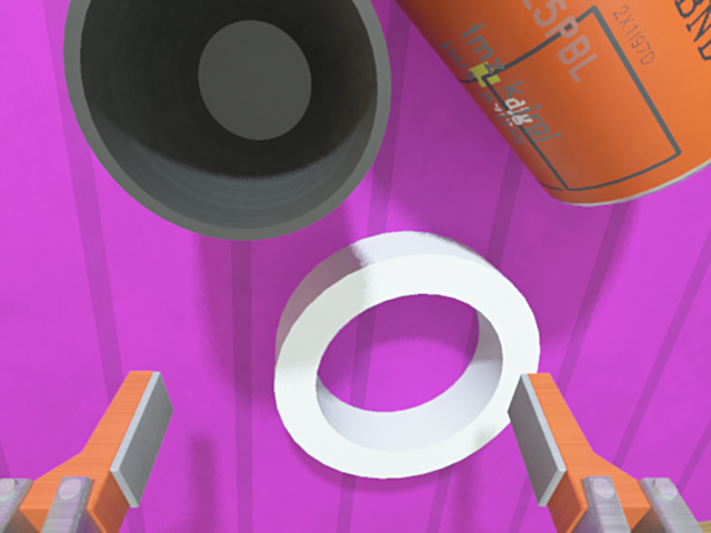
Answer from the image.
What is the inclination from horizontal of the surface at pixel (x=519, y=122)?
approx. 71°
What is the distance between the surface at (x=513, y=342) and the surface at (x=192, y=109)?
approx. 14 centimeters
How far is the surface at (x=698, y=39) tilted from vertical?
approx. 90°
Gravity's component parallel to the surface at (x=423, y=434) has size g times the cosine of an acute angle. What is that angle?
approx. 0°
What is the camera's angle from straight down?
approx. 25°
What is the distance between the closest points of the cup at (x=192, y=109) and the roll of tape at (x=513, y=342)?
approx. 4 centimeters
